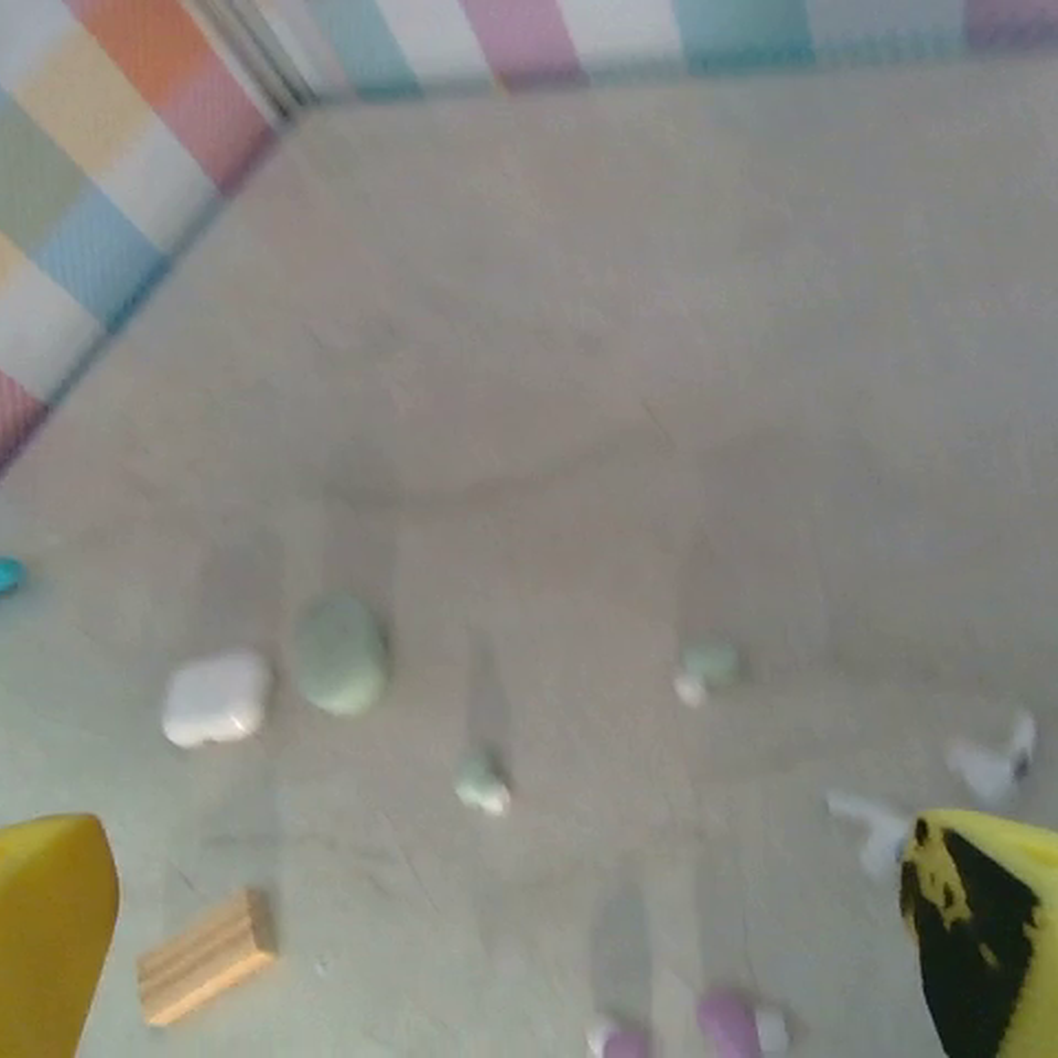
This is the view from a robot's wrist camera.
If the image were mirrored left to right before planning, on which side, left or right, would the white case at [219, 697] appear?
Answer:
right
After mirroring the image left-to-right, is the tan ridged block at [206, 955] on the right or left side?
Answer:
right
